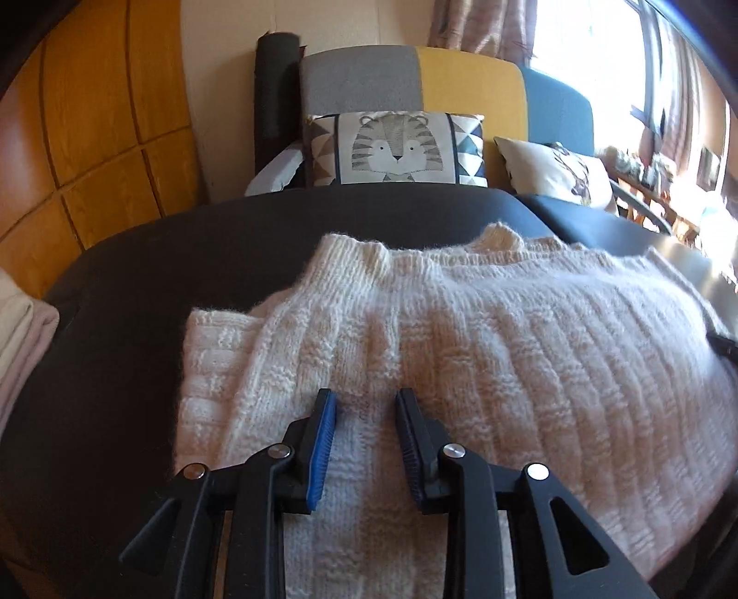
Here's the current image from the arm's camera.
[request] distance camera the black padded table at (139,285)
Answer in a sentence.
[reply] Looking through the camera, the black padded table at (139,285) is about 245 mm away.
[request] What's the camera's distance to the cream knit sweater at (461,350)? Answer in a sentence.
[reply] The distance between the camera and the cream knit sweater at (461,350) comes out to 116 mm.
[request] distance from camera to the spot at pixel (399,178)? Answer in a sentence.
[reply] The distance from the camera to the spot at pixel (399,178) is 695 mm.
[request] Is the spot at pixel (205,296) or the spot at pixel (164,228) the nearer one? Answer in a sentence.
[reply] From the camera's viewpoint, the closer of the spot at pixel (205,296) and the spot at pixel (164,228) is the spot at pixel (205,296).
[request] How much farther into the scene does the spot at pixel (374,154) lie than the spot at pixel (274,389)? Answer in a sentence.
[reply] From the camera, the spot at pixel (374,154) is more distant than the spot at pixel (274,389) by 560 mm.
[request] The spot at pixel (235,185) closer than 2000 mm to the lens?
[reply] Yes
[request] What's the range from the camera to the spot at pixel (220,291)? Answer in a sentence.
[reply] The spot at pixel (220,291) appears at a camera distance of 220 mm.
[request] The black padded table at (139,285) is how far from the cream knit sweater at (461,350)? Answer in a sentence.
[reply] The actual distance between the cream knit sweater at (461,350) and the black padded table at (139,285) is close to 328 mm.
